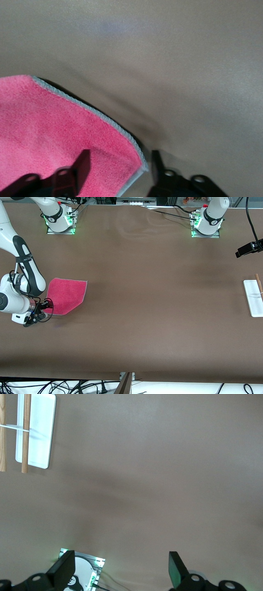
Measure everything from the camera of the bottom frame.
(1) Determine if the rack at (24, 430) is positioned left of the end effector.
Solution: yes
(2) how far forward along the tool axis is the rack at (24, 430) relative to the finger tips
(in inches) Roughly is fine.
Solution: about 11 inches
